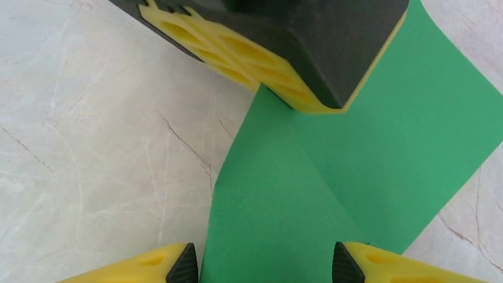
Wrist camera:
sideways offset the green sheet @ <366, 175> vs gripper
I need it in centimeters. No need to be exact. Say it as you would aloud. Right four centimetres.
what is distance of the green sheet @ <366, 175> to the camera
I need it in centimeters. No need to be exact. Say it as you would aloud. Thirteen centimetres.
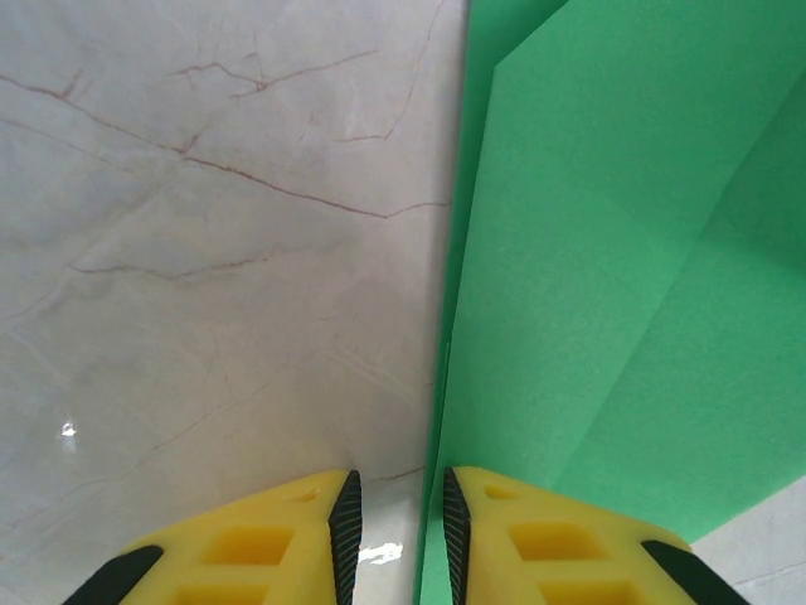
sideways offset the green paper @ <625, 372> vs gripper
I need it in centimeters. No need to be exact. Say it as you would aloud. Right five centimetres.
what is distance of the green paper @ <625, 372> to the camera
I need it in centimeters. No need to be exact. Say it as you would aloud. Ten centimetres.
